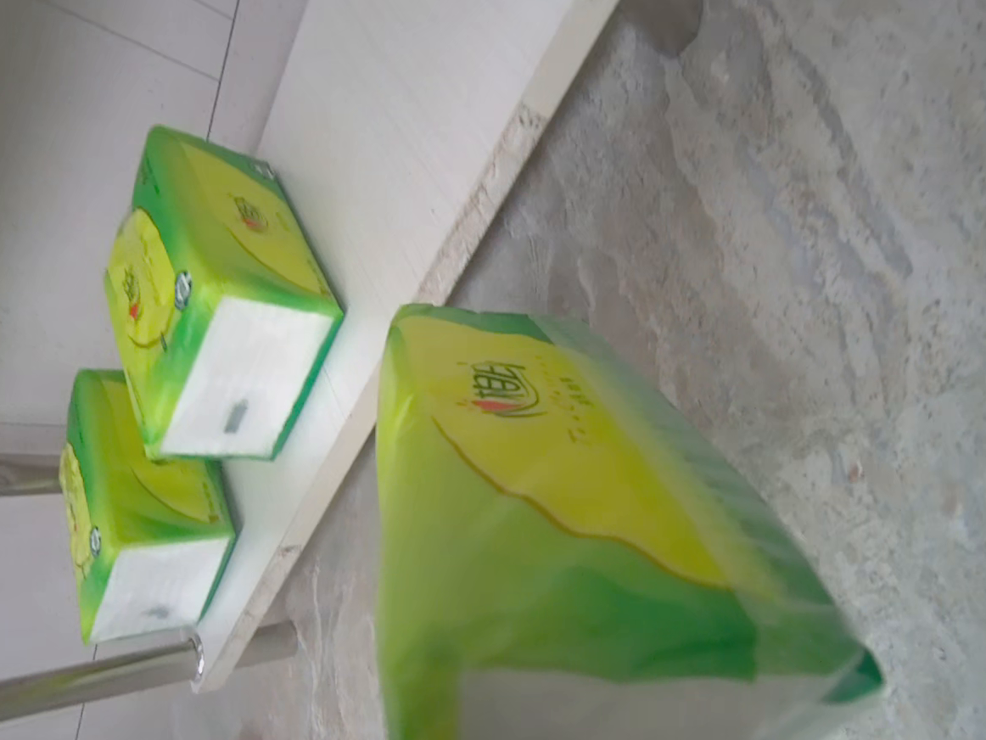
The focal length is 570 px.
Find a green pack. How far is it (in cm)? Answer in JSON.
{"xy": [226, 316], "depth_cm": 24.8}
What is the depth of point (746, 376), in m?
0.22
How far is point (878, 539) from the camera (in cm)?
18.6
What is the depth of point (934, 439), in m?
0.18
